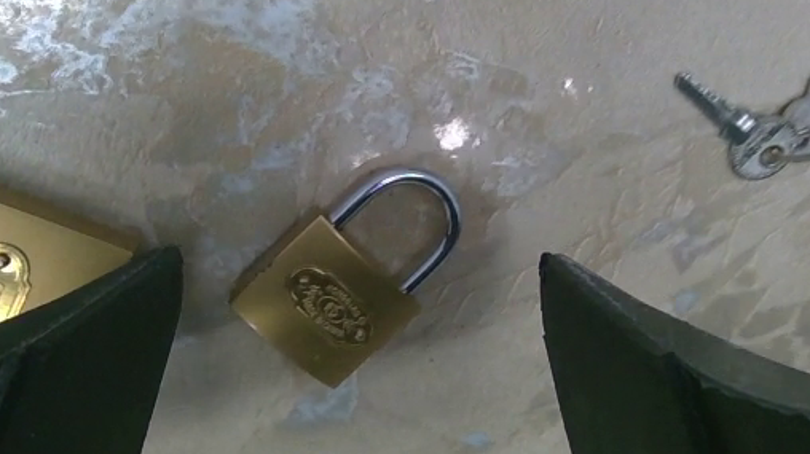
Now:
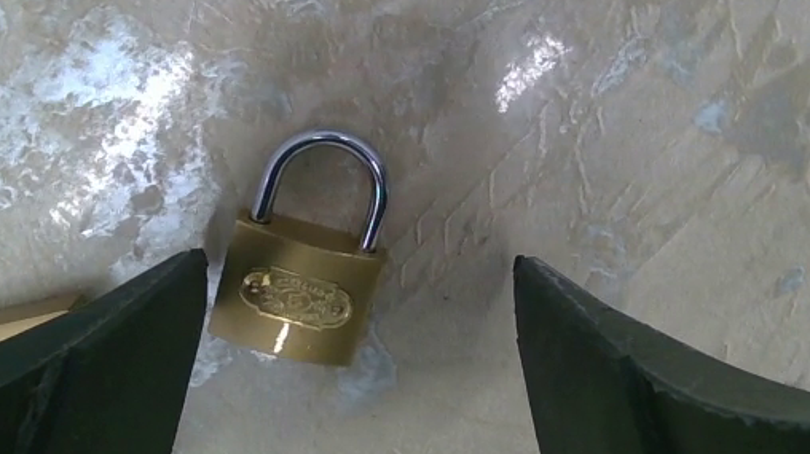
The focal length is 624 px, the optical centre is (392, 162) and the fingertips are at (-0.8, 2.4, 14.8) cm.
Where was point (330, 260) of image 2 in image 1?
[379, 287]
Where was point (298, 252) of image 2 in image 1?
[357, 268]
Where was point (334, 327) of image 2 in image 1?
[348, 349]
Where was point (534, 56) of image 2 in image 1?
[600, 196]
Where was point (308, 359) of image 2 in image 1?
[308, 367]
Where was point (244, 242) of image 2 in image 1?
[315, 238]
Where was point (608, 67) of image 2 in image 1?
[643, 231]
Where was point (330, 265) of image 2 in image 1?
[377, 292]
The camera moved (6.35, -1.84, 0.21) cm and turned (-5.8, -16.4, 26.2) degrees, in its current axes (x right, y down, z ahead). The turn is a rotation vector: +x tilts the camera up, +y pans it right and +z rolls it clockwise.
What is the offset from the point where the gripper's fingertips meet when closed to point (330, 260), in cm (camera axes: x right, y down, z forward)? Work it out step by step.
Same point in image 1: (379, 287)
Lens distortion: small
With the camera's turn undone = (379, 287) rotated by (5.8, 16.4, -26.2) degrees = (599, 180)
Parallax in x = 599 − 330 = 269 px
Pixels from centre = 599 − 392 = 207 px
Depth = (focal length × move right − pixels from centre × move ahead) / parallax = (624 × 6.35 − 207 × 0.21) / 269 = (3962.4 − 43.47) / 269 = 3918.93 / 269 = 14.6 cm
Right of the camera = (x − centre x) × depth / focal length = (330 − 392) × 14.6 / 624 = -1.5 cm
Down from the camera = (y − centre y) × depth / focal length = (260 − 162) × 14.6 / 624 = 2.3 cm
From the fingertips = (right, down, depth) − fingertips = (-1.5, 2.3, 14.6) − (-0.8, 2.4, 14.8) = (-0.7, -0.1, -0.2) cm
Between the fingers? yes
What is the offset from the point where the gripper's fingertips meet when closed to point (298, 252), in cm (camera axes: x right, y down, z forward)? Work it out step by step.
Same point in image 1: (357, 268)
Lens distortion: small
With the camera's turn undone = (357, 268) rotated by (5.8, 16.4, -26.2) degrees = (569, 172)
Parallax in x = 569 − 298 = 271 px
Pixels from centre = 569 − 392 = 177 px
Depth = (focal length × move right − pixels from centre × move ahead) / parallax = (624 × 6.35 − 177 × 0.21) / 271 = (3962.4 − 37.17) / 271 = 3925.23 / 271 = 14.5 cm
Right of the camera = (x − centre x) × depth / focal length = (298 − 392) × 14.5 / 624 = -2.2 cm
Down from the camera = (y − centre y) × depth / focal length = (252 − 162) × 14.5 / 624 = 2.1 cm
From the fingertips = (right, down, depth) − fingertips = (-2.2, 2.1, 14.5) − (-0.8, 2.4, 14.8) = (-1.4, -0.3, -0.3) cm
Between the fingers? yes
